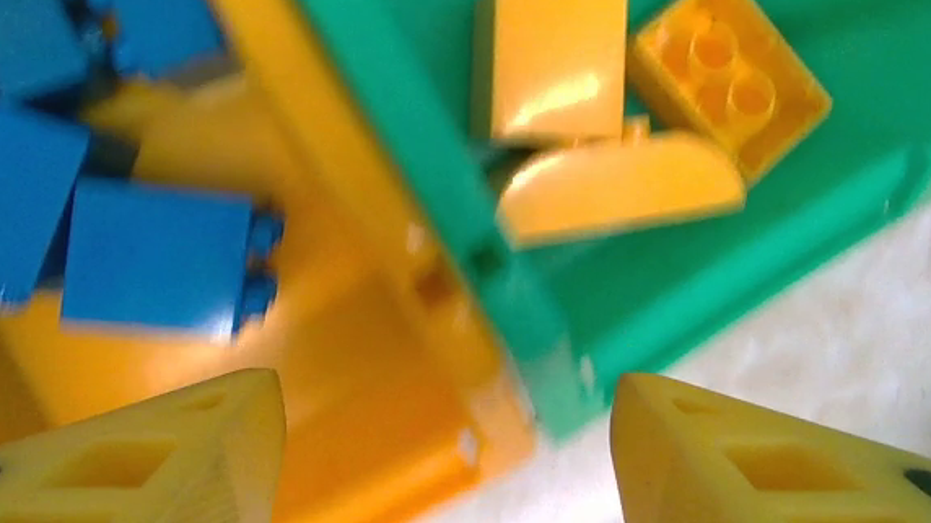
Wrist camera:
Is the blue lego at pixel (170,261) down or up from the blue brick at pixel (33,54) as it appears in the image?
Down
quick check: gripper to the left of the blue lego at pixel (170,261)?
No
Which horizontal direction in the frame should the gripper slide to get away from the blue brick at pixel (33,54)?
Right
